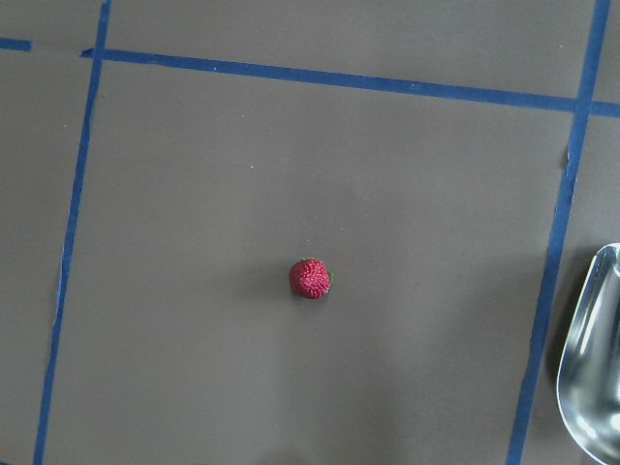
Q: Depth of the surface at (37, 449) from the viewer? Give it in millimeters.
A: 410 mm.
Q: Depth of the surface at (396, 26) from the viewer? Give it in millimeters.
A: 345 mm.
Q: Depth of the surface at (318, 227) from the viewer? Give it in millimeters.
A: 358 mm.
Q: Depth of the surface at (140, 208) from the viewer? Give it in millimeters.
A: 387 mm.
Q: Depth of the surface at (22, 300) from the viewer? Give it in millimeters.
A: 410 mm.
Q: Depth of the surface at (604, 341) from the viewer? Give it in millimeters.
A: 309 mm.
